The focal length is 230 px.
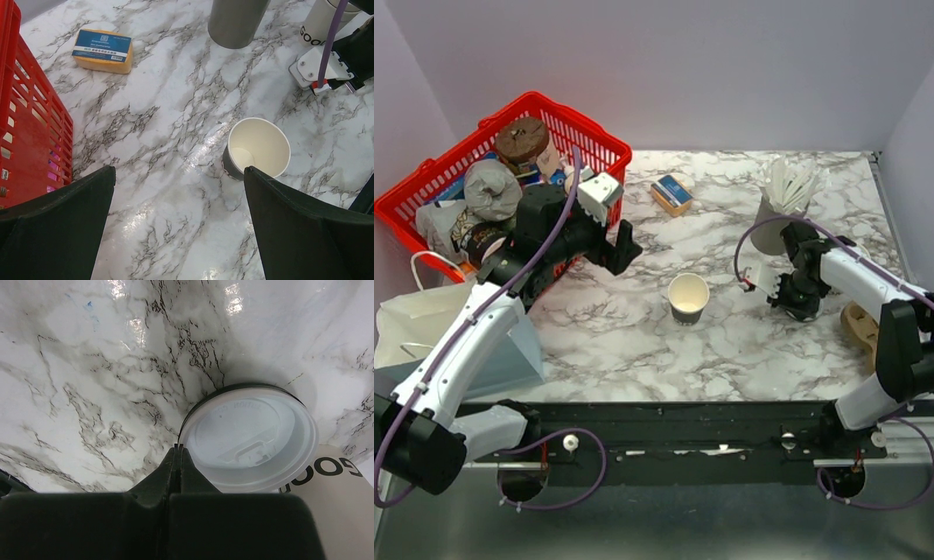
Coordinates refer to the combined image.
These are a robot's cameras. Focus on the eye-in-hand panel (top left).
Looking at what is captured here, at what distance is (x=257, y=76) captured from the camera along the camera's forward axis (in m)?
0.477

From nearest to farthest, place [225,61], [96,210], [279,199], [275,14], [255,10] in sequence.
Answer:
[279,199] → [96,210] → [255,10] → [225,61] → [275,14]

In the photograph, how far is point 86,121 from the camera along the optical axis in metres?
0.419

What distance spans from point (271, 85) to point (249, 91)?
0.051m

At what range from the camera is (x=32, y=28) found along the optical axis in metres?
0.470

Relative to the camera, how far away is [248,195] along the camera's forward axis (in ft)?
0.462

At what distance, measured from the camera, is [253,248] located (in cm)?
37.5

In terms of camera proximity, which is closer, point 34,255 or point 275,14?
point 34,255

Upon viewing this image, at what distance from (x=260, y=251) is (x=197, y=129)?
1.059 feet

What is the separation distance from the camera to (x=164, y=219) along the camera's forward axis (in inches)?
14.91

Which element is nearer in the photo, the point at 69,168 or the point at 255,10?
the point at 69,168

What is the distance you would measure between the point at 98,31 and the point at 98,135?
0.205 m

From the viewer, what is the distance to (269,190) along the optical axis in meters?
0.104

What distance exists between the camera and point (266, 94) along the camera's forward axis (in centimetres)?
46.6

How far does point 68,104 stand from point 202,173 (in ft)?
0.924

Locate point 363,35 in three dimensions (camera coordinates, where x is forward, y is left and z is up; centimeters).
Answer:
(31.0, -23.9, 14.6)

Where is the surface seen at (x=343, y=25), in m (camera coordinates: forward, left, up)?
(0.447, -0.305, 0.231)

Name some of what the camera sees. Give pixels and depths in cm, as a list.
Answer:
- blue-and-yellow sponge pack [103,50]: 42.8 cm
- lidless paper cup [257,149]: 39.7 cm
